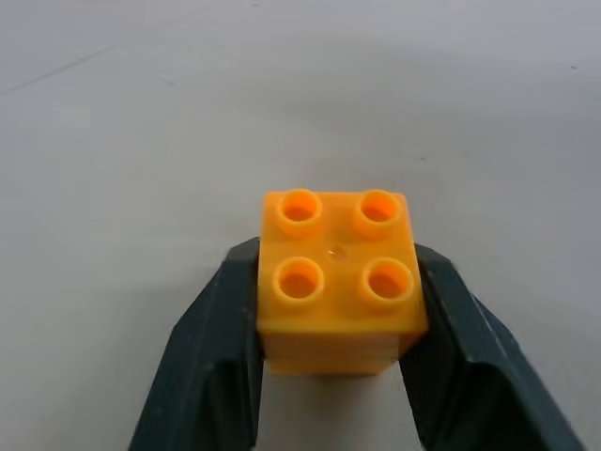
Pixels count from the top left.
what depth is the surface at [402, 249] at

About 3.0 inches

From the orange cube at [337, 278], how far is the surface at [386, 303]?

About 0.4 inches

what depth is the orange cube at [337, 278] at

About 2.8 inches

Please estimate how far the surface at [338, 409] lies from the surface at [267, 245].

About 1.6 inches

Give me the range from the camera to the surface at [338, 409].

About 3.2 inches

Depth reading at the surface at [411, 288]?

About 2.7 inches

